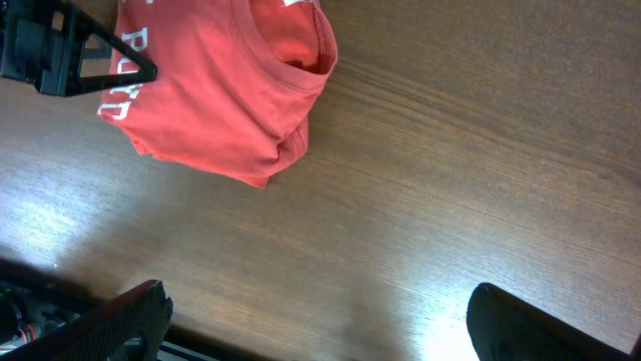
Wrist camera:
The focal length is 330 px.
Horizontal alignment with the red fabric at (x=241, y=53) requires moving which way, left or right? Left
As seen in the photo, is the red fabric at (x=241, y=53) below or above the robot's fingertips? Above
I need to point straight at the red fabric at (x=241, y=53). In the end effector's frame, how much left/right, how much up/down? Left 67 millimetres / up 54 millimetres
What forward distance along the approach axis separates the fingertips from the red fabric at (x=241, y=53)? 226 millimetres
